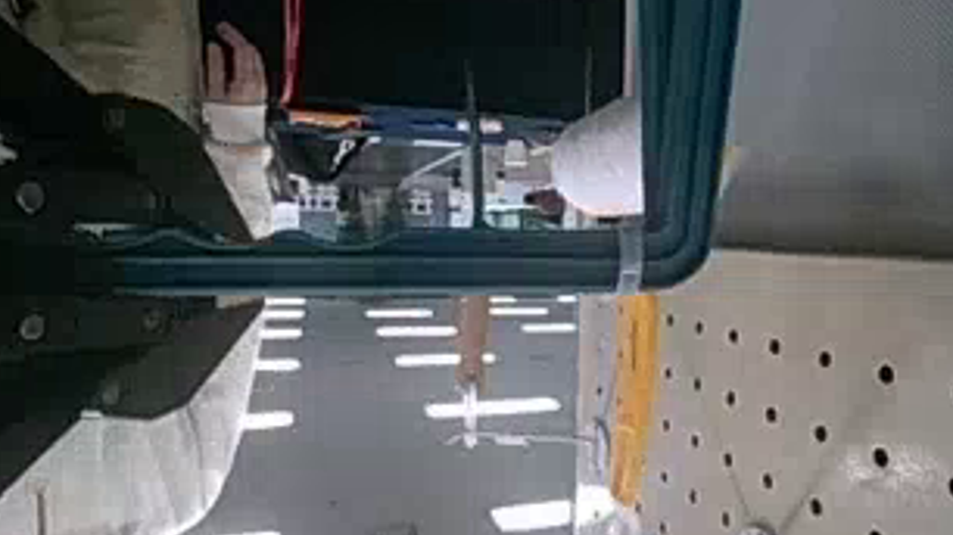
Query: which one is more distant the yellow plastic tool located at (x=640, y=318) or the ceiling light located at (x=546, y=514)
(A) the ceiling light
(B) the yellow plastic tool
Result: (A)
